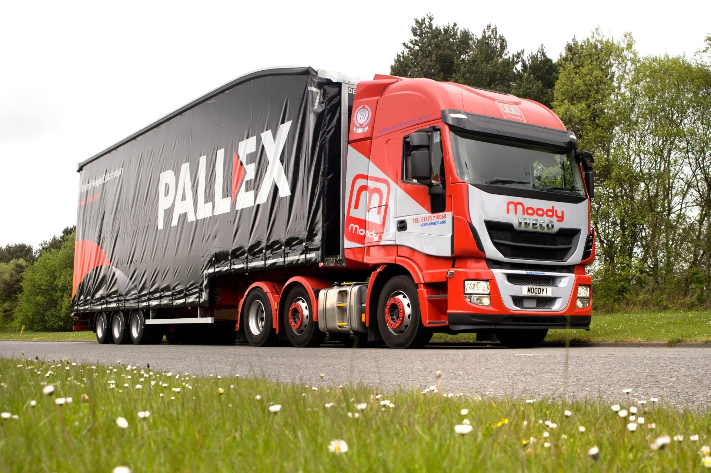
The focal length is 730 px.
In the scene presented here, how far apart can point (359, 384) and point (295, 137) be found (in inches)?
335

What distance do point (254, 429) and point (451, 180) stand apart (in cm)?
793

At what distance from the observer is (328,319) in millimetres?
11836

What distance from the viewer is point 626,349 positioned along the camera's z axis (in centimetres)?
916

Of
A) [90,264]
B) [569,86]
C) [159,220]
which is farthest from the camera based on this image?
[569,86]

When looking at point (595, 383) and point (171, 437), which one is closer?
point (171, 437)

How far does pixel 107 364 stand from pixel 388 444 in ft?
18.9

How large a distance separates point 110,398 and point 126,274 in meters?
15.1

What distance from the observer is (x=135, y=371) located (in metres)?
5.64

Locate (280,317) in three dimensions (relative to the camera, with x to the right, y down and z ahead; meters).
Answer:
(-1.33, 1.45, 13.03)

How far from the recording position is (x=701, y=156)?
28.5 m

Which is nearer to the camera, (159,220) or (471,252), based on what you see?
(471,252)

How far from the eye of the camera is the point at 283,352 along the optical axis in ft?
32.8

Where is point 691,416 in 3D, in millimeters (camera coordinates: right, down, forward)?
(1545, 828, 3350)

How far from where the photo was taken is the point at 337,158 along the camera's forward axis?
11.9m

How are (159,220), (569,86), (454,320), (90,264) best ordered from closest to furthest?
(454,320) < (159,220) < (90,264) < (569,86)

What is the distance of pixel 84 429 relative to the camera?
2494 mm

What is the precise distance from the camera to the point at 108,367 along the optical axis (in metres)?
6.44

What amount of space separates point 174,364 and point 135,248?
970 cm

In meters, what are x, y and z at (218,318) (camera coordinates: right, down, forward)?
(-2.77, 1.67, 14.77)

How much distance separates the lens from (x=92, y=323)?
2138cm

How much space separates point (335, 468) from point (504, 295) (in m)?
8.55

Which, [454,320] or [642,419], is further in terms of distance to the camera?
[454,320]
